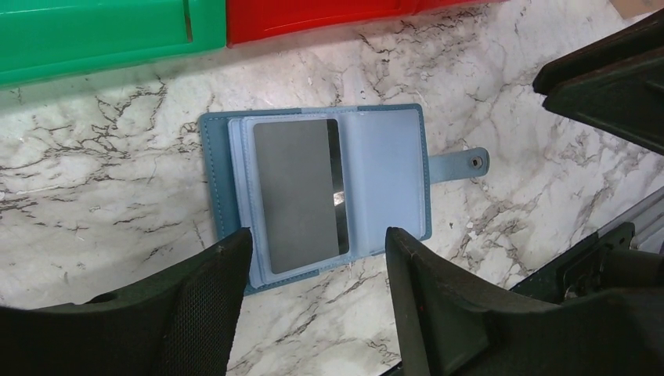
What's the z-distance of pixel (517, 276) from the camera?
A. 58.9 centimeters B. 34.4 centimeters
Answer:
B. 34.4 centimeters
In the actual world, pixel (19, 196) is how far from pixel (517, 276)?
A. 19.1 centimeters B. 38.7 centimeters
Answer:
B. 38.7 centimeters
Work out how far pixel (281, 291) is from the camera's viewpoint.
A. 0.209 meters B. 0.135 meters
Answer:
A. 0.209 meters
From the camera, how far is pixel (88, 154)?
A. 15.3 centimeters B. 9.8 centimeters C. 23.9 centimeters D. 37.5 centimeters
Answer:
A. 15.3 centimeters
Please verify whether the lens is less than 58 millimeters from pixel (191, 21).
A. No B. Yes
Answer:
A. No
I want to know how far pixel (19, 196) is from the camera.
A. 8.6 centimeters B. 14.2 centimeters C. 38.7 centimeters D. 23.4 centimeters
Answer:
B. 14.2 centimeters
